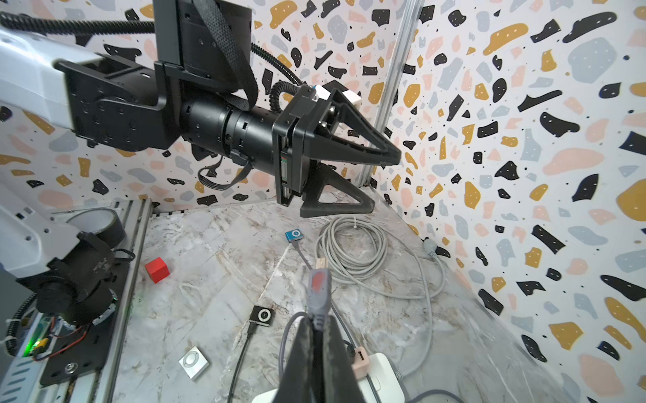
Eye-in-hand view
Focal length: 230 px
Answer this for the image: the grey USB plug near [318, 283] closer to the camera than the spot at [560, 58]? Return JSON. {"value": true}
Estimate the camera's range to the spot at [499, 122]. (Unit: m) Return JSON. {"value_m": 0.485}
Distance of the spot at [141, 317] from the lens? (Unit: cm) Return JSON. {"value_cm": 41.0}
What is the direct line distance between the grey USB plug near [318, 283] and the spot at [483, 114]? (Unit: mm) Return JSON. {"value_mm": 596}
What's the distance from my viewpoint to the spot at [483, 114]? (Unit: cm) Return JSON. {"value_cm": 51.0}
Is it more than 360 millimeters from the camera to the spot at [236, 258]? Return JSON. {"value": true}
